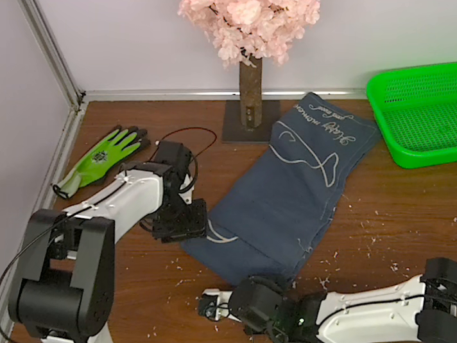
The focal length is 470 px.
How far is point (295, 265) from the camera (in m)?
0.92
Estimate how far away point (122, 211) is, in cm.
58.5
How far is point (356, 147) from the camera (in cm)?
111.2
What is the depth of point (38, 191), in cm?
111.2
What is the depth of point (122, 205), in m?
0.59
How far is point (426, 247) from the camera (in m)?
0.96
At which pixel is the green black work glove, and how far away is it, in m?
(114, 146), 1.115 m
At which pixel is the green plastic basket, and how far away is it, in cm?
(450, 113), 119.0 cm
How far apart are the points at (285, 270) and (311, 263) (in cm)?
5.8
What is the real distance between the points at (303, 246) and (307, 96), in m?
0.44
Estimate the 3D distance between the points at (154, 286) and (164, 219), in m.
0.18
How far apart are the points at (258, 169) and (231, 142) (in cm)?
10.6
